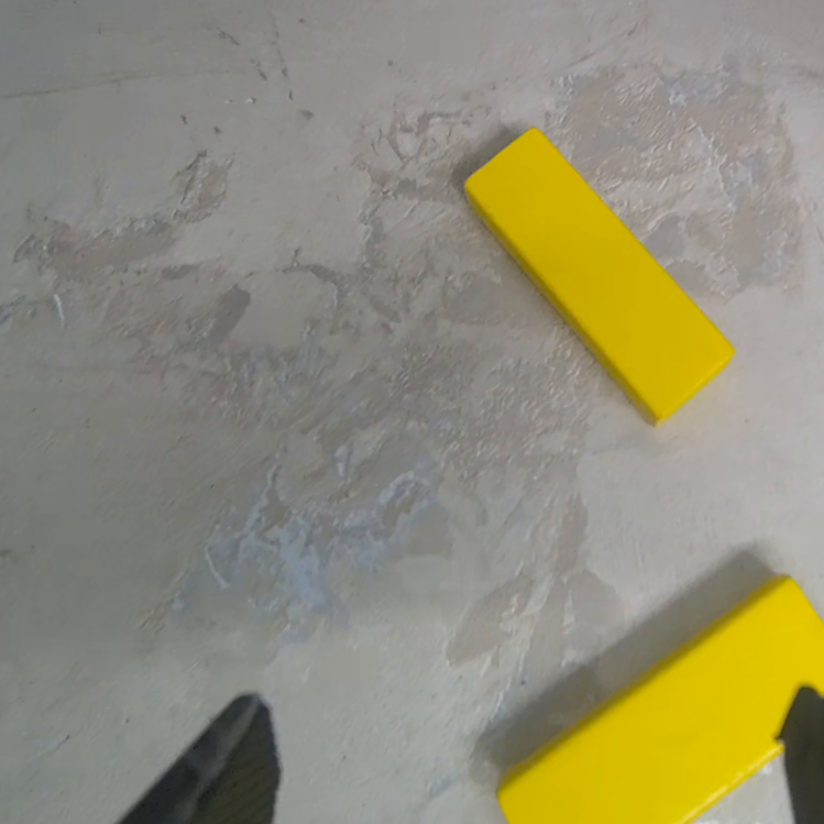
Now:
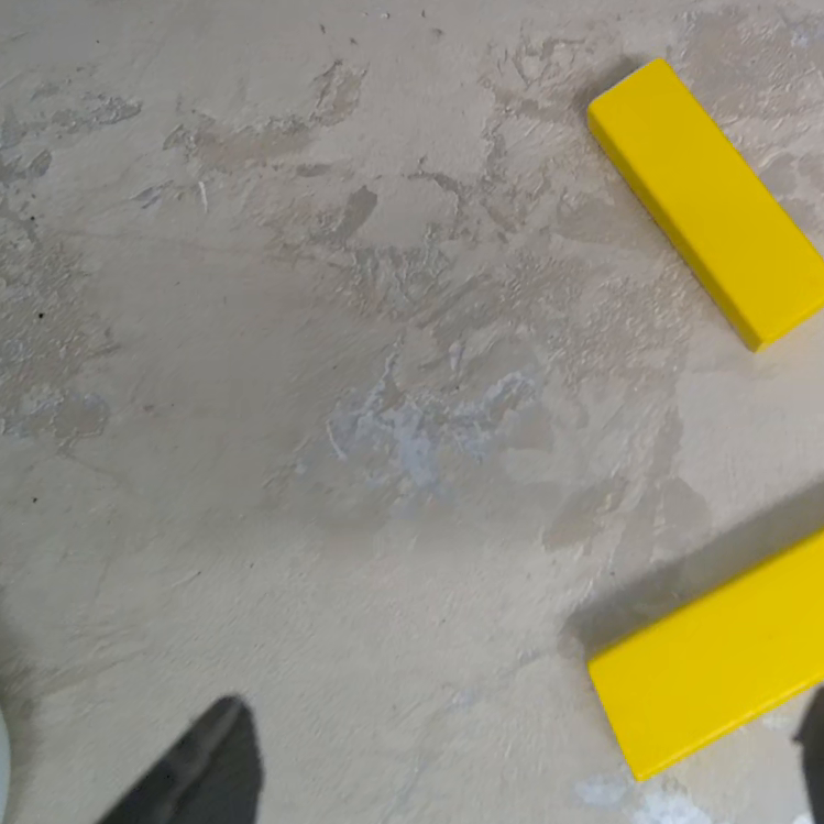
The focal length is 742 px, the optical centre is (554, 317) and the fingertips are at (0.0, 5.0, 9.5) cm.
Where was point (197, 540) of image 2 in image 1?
[65, 699]
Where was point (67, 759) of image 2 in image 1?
out of view
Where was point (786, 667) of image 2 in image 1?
[710, 767]
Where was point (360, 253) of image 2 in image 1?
[234, 358]
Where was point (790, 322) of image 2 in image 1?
[688, 392]
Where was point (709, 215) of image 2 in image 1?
[595, 286]
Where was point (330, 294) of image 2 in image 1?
[203, 405]
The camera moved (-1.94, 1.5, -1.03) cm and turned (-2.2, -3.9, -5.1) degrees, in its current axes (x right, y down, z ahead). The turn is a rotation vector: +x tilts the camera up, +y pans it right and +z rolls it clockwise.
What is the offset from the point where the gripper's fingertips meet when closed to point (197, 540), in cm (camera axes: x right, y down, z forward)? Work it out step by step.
Same point in image 1: (65, 699)
Lens distortion: small
With the camera's turn undone = (65, 699) rotated by (2.2, 3.9, 5.1) degrees = (114, 609)
Parallax in x = 114 - 197 = -83 px
Pixels from centre = 114 - 554 = -440 px
Depth = (focal length * move right - pixels from centre * move ahead) / parallax = (742 * (-1.94) - (-440) * (-1.03)) / (-83) = (-1439.48 - 453.2) / (-83) = -1892.68 / (-83) = 22.8 cm
Right of the camera ~ -11.0 cm
Down from the camera ~ 6.4 cm
Offset = (right, down, depth) - fingertips = (-11.0, 6.4, 22.8) - (0.0, 5.0, 9.5) = (-11.0, 1.4, 13.3) cm
Between the fingers? no
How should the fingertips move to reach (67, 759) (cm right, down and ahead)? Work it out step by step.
Same point in image 1: out of view, so can't triangulate
Depth by eye ~ 21.3 cm
Right of the camera ~ -14.0 cm
Down from the camera ~ 11.9 cm
Offset = (right, down, depth) - fingertips = (-14.0, 11.9, 21.3) - (0.0, 5.0, 9.5) = (-14.0, 6.9, 11.8) cm
Between the fingers? no
